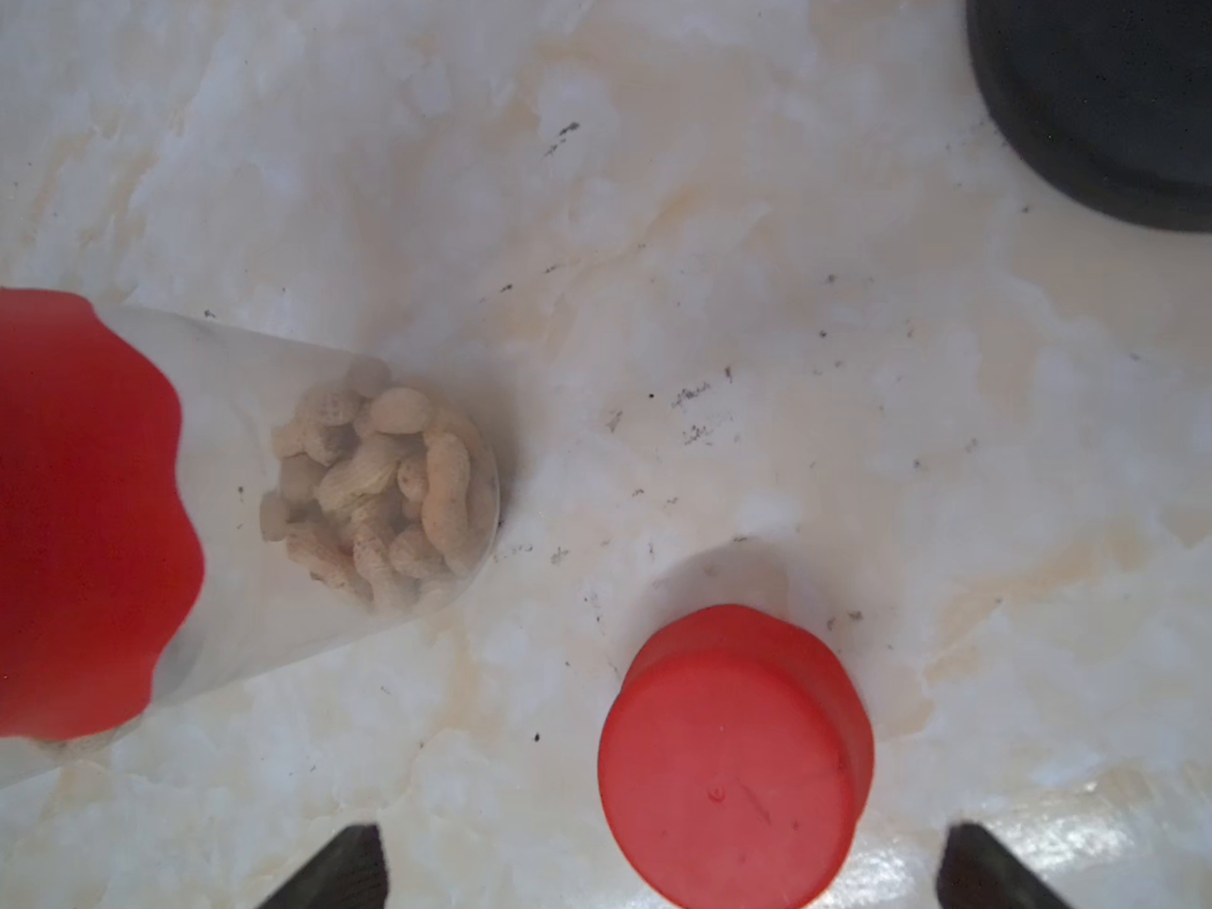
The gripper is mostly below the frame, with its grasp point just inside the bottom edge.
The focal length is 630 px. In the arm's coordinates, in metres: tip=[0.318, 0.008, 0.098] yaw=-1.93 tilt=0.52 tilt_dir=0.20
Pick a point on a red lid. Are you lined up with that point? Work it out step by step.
Red lid: at (734, 741)
Spot straight below the gripper: (732, 739)
Error right in the image ≈ 0.001 m
Error up in the image ≈ -0.001 m
Image right, in the arm's axes = (cos(yaw), sin(yaw)) = (cos(-1.93), sin(-1.93)) = (-0.352, -0.936)
Image up, in the arm's axes = (-sin(yaw), cos(yaw)) = (0.936, -0.352)
Move = error right * image right + error up * image up = 0.001 * (-0.352, -0.936) + (-0.001) * (0.936, -0.352) = (-0.001, -0.001) m
Goal = tip + move = (0.318, 0.008) + (-0.001, -0.001) = (0.317, 0.007) m
Length of the move = sqrt((-0.001)^2 + (-0.001)^2) = 0.001 m
Lined up (within 0.02 m)? 0.001 < 0.02, so yes
